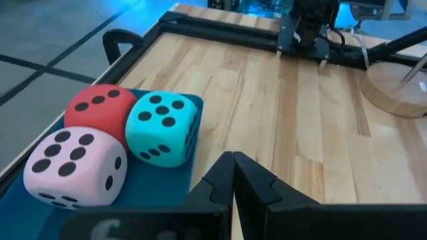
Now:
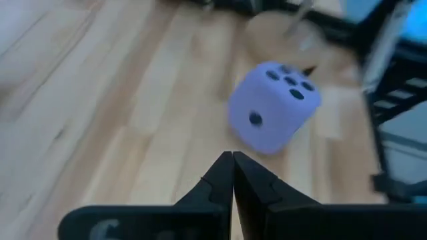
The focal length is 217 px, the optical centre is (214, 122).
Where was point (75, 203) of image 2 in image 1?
hidden
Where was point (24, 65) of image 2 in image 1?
[212, 112]
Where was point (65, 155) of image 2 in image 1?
hidden
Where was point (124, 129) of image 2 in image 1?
[299, 160]
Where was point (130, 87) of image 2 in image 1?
[290, 128]
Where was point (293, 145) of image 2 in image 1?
out of view
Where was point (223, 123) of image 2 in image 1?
[372, 156]
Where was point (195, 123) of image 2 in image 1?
[350, 156]
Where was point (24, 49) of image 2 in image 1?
[208, 101]
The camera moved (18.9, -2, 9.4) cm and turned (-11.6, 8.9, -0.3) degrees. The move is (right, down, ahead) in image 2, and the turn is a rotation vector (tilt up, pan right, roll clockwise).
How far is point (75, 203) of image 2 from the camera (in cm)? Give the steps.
Match in image 1: hidden, so can't triangulate
Depth by eye: about 21.8 cm
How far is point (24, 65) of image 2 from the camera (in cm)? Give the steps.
Match in image 1: (212, 112)
Lens distortion: small
Corrected for the turn = (212, 112) rotated by (11.6, -8.9, 0.3) degrees = (177, 66)
Shift in x = 177 - 24 = 153 px
Pixels from centre = 177 - 214 = -37 px
Depth = (focal length * move right - pixels from centre * move ahead) / shift = (217 * 18.9 - (-37) * 9.4) / 153 = (4101.3 - (-347.8)) / 153 = 4449.1 / 153 = 29.1 cm
